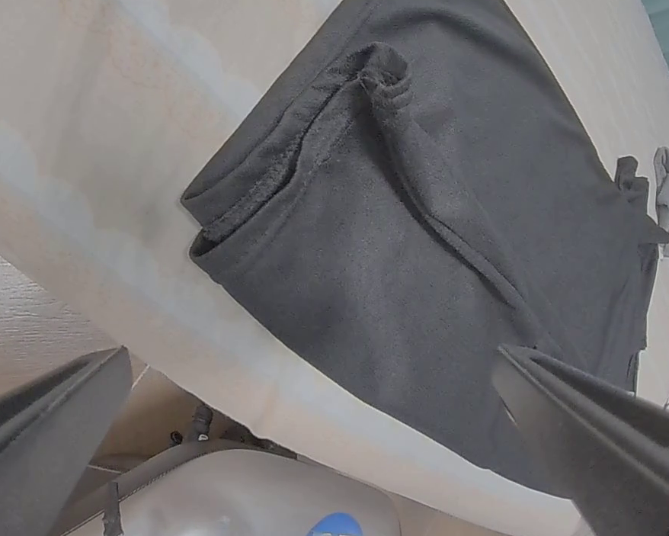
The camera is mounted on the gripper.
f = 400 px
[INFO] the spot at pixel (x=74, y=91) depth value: 0.108 m
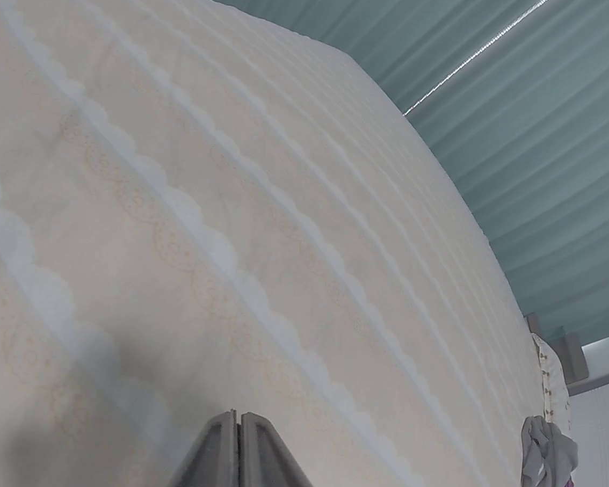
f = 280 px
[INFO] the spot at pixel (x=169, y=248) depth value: 0.123 m
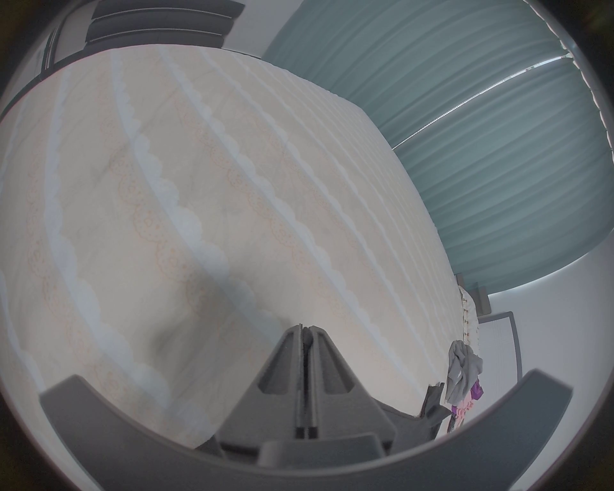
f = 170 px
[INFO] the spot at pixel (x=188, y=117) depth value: 0.114 m
